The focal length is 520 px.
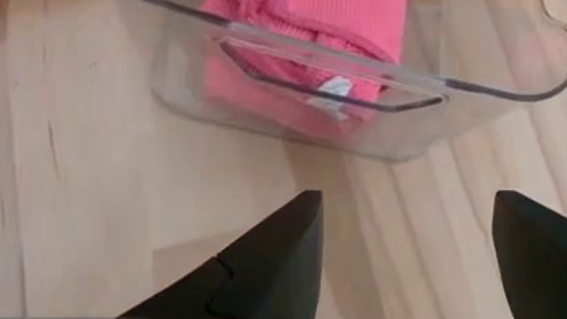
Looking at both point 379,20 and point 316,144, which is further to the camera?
point 316,144

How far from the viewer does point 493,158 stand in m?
0.273

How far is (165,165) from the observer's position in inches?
9.67

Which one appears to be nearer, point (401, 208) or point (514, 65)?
point (401, 208)

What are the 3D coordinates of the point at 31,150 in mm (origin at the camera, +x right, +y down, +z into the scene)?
(-104, -4, 239)

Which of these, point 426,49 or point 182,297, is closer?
point 182,297

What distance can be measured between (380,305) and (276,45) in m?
0.126

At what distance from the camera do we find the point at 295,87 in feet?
0.769

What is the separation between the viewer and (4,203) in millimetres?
232

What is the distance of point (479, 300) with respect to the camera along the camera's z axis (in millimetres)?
249

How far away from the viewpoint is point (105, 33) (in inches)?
10.19

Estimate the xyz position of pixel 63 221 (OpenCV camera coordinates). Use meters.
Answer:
(-0.088, 0.025, 0.233)

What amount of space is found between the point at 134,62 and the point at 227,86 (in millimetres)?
44

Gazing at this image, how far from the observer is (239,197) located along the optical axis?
247 millimetres

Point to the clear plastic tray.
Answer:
(342, 102)

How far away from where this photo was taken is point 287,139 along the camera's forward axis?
25.8 centimetres

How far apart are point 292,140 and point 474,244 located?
0.346ft

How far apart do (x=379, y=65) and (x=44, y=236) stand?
6.02 inches
